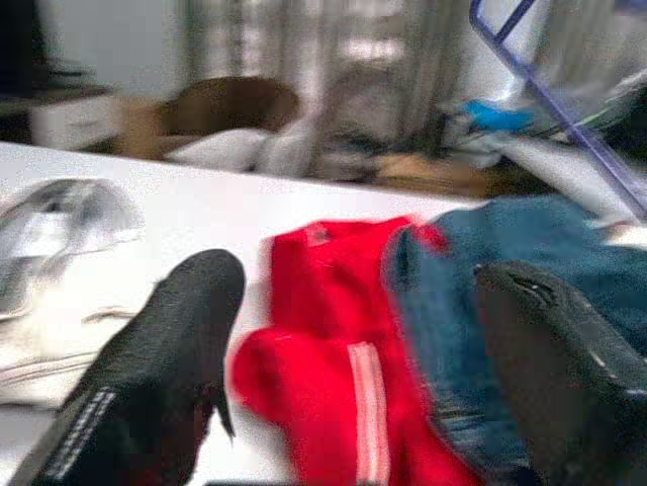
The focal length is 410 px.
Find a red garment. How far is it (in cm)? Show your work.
Position in the image: (329, 374)
Endpoints: (240, 396), (409, 350)
Size in the image = √((409 - 240)² + (396 - 350)²) = 175 px
Actual size ≈ 12.0 cm
Distance = focal length × actual size / size in the image = 410 × 12.0 / 175 = 28.1 cm
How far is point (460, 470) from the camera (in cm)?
22.3
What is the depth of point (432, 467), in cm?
22.2
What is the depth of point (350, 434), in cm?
23.2
